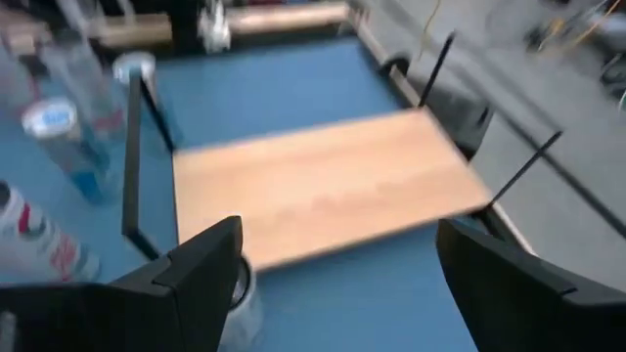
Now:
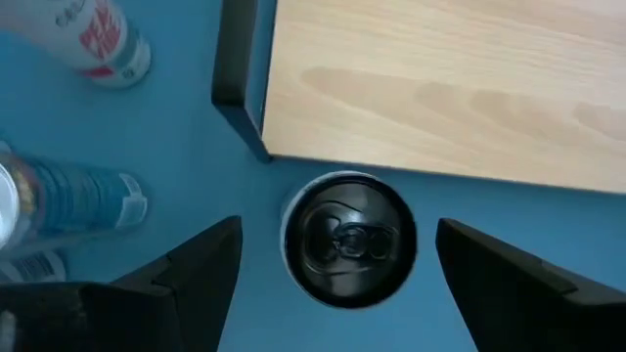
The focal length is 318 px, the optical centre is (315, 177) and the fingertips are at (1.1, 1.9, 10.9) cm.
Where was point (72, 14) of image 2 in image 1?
[46, 246]
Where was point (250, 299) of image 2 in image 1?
out of view
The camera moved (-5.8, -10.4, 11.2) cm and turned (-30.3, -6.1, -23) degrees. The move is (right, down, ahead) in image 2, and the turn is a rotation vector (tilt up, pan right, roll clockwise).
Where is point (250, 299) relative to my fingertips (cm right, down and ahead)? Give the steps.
In image 1: out of view, so can't triangulate
Depth by eye ≈ 25.5 cm
Right of the camera = (x − centre x) × depth ÷ focal length = (250 − 315) × 25.5 ÷ 318 = -5.2 cm
Down from the camera = (y − centre y) × depth ÷ focal length = (299 − 177) × 25.5 ÷ 318 = 9.8 cm
Offset = (right, down, depth) − fingertips = (-5.2, 9.8, 25.5) − (1.1, 1.9, 10.9) = (-6.3, 7.9, 14.6) cm
Between the fingers? no
